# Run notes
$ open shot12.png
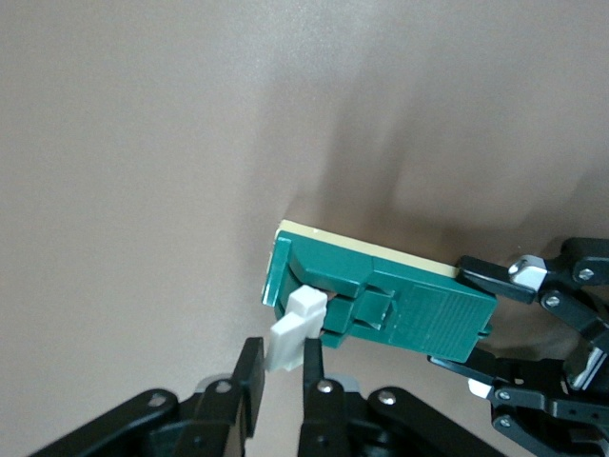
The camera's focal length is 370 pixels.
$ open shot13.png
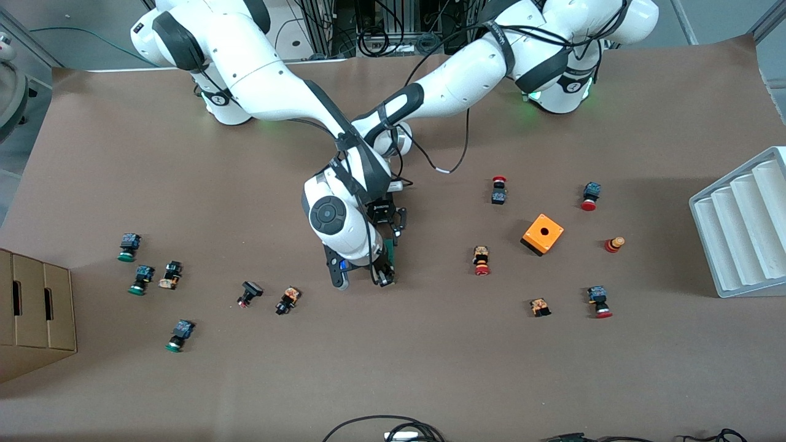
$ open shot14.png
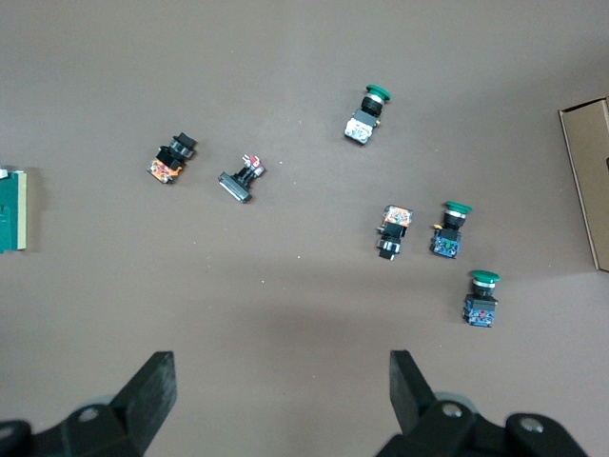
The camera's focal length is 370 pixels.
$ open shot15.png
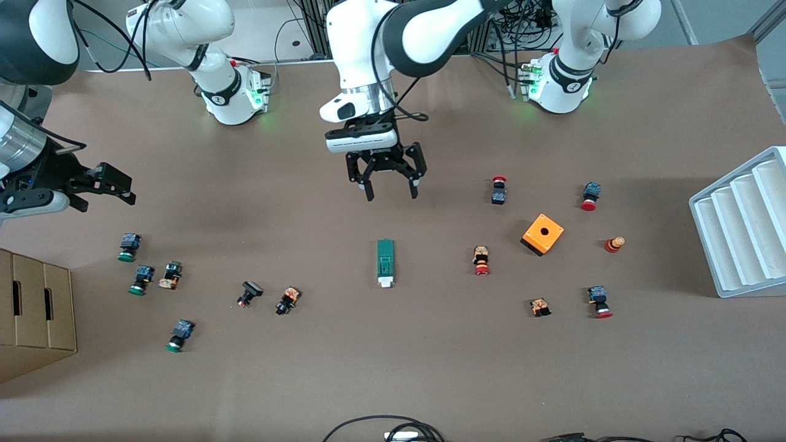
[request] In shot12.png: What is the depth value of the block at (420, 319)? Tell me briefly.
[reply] Approximately 18.6 cm.
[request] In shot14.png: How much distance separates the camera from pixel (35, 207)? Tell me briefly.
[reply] Somewhere near 57.4 cm.
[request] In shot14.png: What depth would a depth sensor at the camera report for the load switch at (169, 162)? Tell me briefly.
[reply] Looks like 53.2 cm.
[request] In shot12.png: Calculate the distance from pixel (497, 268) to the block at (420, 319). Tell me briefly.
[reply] Straight line: 4.7 cm.
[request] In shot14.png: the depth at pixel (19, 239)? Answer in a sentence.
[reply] I'd say 56.4 cm.
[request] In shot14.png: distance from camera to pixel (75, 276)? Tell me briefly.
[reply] Roughly 58.2 cm from the viewpoint.
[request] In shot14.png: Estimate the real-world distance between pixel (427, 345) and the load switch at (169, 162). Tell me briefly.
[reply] ~47.3 cm
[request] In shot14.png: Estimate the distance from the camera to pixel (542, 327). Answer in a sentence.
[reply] Pixel (542, 327) sits about 55.0 cm away.
